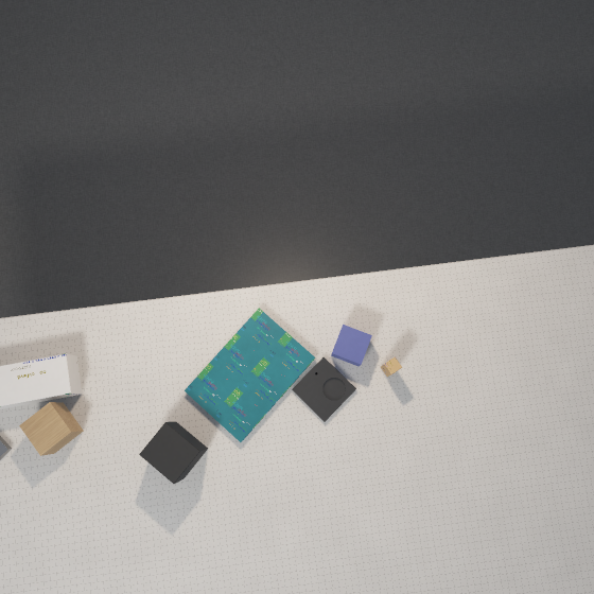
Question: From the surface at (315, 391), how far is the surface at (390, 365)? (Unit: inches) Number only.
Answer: 5.4

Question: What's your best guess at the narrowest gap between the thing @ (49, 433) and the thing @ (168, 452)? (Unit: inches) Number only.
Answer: 4.7

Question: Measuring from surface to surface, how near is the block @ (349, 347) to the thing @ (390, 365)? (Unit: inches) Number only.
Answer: 1.3

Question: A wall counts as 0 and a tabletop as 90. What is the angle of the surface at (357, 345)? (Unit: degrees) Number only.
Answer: 90

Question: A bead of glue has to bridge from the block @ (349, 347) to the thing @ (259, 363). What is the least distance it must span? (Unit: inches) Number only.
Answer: 1.0

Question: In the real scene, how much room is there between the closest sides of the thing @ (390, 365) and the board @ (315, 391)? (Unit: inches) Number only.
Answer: 2.1

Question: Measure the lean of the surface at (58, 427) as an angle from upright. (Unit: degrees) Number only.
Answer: 89

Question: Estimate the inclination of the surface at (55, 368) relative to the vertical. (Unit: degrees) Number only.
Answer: 90

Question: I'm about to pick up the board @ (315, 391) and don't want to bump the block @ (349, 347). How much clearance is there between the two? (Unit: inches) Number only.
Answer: 0.4

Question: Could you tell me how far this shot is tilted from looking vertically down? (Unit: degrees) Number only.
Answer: 10

